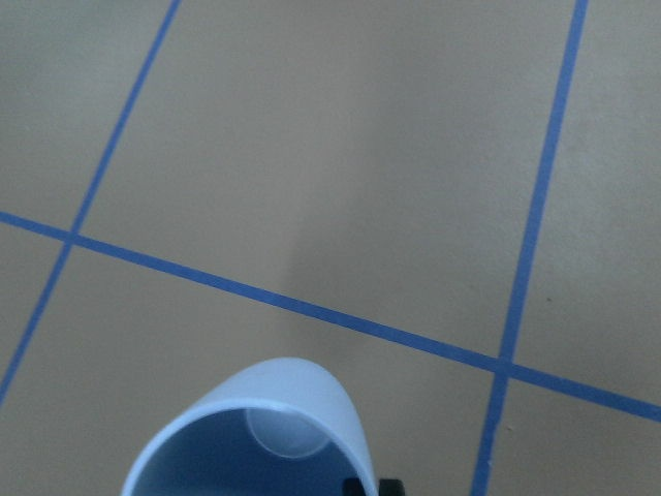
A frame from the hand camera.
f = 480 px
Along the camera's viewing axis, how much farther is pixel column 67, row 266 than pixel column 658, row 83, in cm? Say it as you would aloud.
Six centimetres.
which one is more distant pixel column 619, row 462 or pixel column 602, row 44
Pixel column 602, row 44.
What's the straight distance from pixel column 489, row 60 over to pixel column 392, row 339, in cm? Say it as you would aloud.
Twenty-six centimetres.
